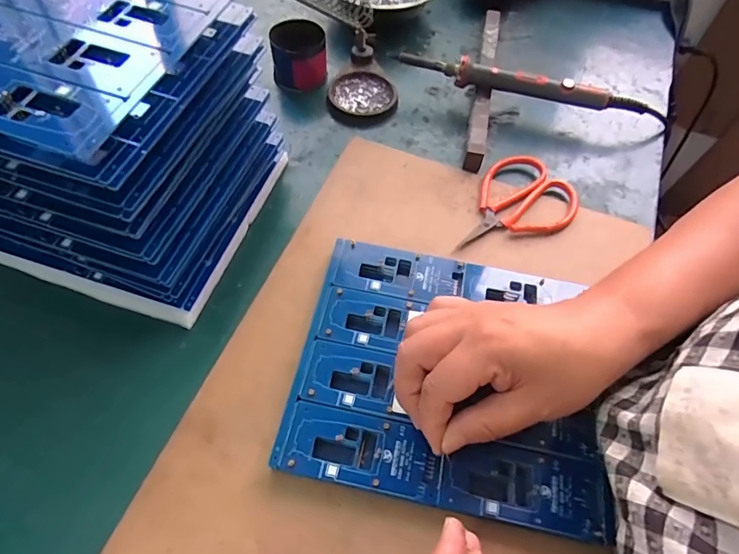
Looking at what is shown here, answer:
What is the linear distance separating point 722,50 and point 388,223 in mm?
639

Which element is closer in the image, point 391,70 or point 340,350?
point 340,350

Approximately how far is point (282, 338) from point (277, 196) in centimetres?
13.1

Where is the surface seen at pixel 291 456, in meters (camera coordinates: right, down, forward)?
(-0.045, 0.103, 0.262)

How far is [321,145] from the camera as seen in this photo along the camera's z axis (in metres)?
0.413

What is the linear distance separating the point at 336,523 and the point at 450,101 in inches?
15.04

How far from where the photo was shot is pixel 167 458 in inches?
10.66

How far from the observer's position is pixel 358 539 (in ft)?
0.839

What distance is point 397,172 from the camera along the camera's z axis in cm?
39.7

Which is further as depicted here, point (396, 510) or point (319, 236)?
point (319, 236)

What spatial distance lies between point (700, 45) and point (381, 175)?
1.938ft

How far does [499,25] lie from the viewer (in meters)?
0.499

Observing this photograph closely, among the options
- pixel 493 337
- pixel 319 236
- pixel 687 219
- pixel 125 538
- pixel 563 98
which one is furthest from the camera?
pixel 563 98

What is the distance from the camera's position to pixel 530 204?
1.253 feet

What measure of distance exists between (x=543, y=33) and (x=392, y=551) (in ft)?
1.725

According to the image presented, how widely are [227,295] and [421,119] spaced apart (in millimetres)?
249

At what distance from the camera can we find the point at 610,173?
1.329ft

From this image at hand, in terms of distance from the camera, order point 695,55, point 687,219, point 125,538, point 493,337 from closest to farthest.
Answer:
point 493,337
point 125,538
point 687,219
point 695,55

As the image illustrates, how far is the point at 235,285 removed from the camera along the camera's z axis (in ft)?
1.116

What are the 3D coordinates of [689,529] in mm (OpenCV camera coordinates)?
(123, 97, 176)

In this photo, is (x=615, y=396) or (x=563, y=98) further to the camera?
(x=563, y=98)

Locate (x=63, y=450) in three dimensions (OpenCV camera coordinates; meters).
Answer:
(-0.191, 0.108, 0.286)

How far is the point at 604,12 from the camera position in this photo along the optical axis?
53.3 centimetres
